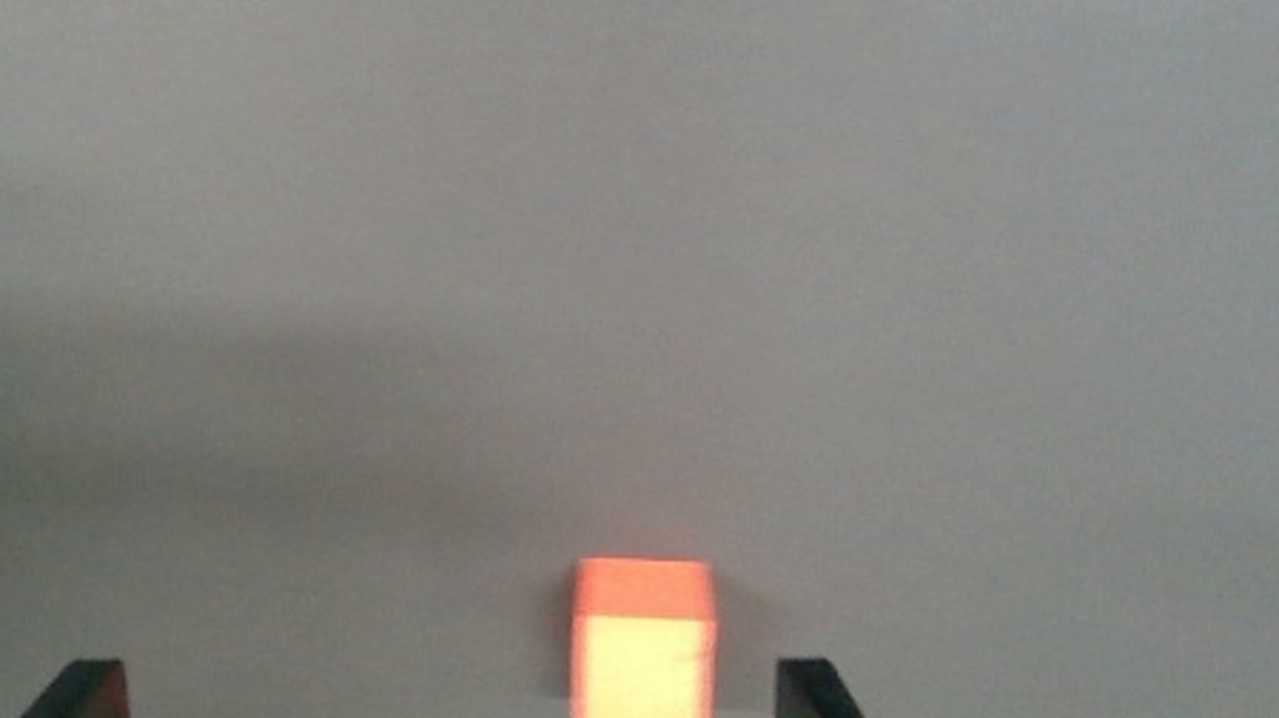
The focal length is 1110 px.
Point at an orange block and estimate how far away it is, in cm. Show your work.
Position in the image: (645, 625)
Endpoints: (573, 646), (713, 646)
Size in pixels = 713 - 573 = 140 px
Physical size ~ 6.8 cm
Depth = focal length * physical size / size in pixels = 1110 * 6.8 / 140 = 53.9 cm
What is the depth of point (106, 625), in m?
0.630
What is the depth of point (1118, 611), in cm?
56.6
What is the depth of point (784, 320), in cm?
54.6
